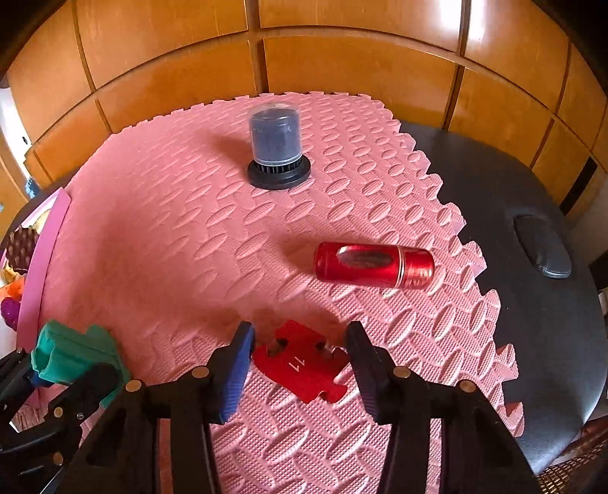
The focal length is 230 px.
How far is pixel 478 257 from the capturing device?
0.151m

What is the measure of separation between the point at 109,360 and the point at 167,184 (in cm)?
18.0

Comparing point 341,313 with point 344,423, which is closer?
point 344,423

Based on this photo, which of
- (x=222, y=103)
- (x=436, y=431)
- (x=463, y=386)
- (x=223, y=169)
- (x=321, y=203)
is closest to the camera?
(x=463, y=386)

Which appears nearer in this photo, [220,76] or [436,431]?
[436,431]

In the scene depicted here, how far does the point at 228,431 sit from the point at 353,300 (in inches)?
4.12

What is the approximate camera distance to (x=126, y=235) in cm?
17.3

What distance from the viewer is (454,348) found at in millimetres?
115

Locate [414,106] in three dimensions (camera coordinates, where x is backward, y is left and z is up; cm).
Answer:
(-35.0, -23.3, 32.1)

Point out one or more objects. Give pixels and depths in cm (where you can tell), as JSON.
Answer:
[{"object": "red metallic cylinder", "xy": [374, 265], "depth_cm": 12.1}, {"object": "black padded table", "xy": [532, 304]}]

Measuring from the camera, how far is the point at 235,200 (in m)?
0.187

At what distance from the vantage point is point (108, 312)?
0.132 meters

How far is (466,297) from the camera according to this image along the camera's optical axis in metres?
0.133

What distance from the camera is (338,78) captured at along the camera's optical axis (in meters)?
0.322

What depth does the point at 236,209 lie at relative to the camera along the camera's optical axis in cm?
18.0

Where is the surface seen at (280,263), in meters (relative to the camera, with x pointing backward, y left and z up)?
(-0.153, 0.012, 0.001)

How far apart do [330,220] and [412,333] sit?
99mm

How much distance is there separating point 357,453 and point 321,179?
20.4 cm
